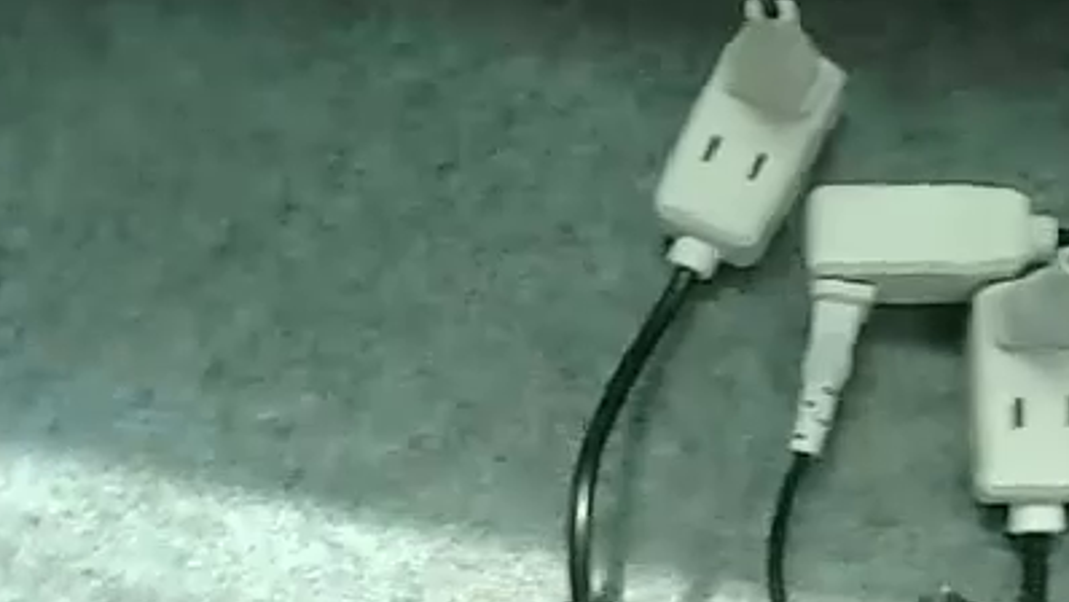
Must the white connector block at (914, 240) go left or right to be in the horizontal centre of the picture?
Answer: Left.
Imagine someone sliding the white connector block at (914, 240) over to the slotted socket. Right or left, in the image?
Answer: Left.
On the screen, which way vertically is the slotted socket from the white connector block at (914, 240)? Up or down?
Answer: Up.
